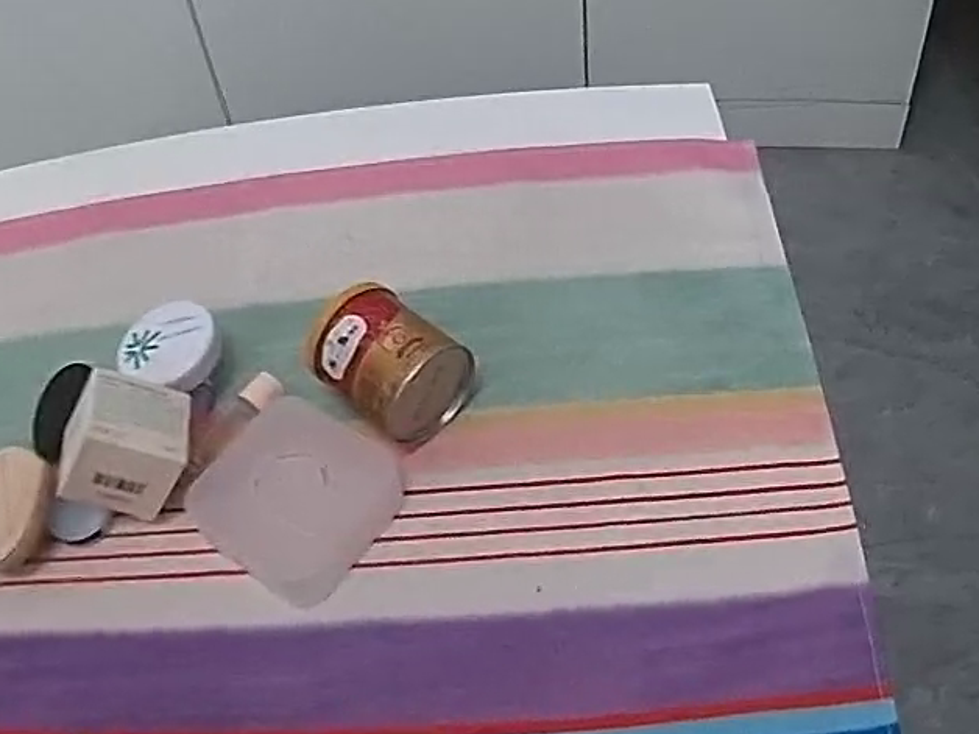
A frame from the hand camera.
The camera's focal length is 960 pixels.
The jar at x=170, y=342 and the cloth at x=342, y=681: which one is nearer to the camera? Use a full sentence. Of the cloth at x=342, y=681 and the jar at x=170, y=342, the one nearer the lens is the cloth.
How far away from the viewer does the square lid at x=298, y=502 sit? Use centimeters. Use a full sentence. The square lid at x=298, y=502 is at a depth of 45.0 cm.
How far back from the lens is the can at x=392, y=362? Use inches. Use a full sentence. The camera sees the can at x=392, y=362 at a depth of 17.1 in.
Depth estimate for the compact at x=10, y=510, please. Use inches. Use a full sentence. The estimated depth of the compact at x=10, y=510 from the camera is 17.2 in.
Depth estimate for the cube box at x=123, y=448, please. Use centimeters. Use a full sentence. The range from the camera to the cube box at x=123, y=448 is 41.1 cm.
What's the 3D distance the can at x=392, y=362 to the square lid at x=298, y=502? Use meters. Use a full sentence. The actual distance between the can at x=392, y=362 and the square lid at x=298, y=502 is close to 0.081 m.
